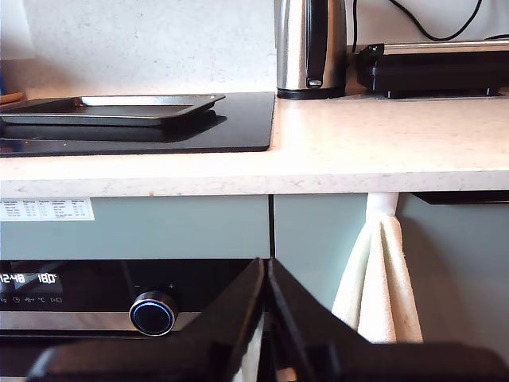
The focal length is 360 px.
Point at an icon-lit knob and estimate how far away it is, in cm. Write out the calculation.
Pixel: (153, 313)
Edge pixels: (134, 301), (172, 324)
Size in pixels = √((172 - 134)² + (324 - 301)²) = 44 px
Real size ≈ 4.9 cm
Depth = focal length × real size / size in pixels = 360 × 4.9 / 44 = 40.1 cm
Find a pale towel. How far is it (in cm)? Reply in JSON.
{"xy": [374, 302], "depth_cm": 32.4}
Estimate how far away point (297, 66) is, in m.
0.776
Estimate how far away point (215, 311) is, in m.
0.091
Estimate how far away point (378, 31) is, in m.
0.885
